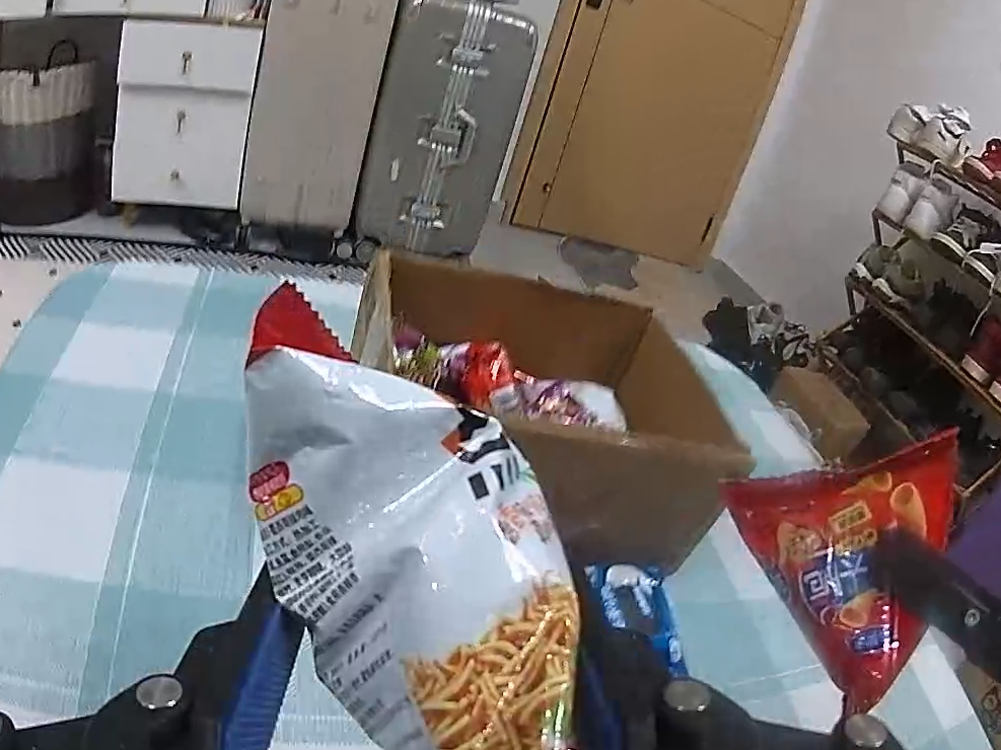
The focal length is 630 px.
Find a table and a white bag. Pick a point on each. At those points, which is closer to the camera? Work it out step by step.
Table: at (87, 424), depth ≈ 38.9 cm
White bag: at (413, 544), depth ≈ 10.1 cm
Depths: 10.1 < 38.9
Answer: white bag
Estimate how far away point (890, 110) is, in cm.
196.9
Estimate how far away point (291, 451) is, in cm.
11.8
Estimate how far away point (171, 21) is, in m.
1.502
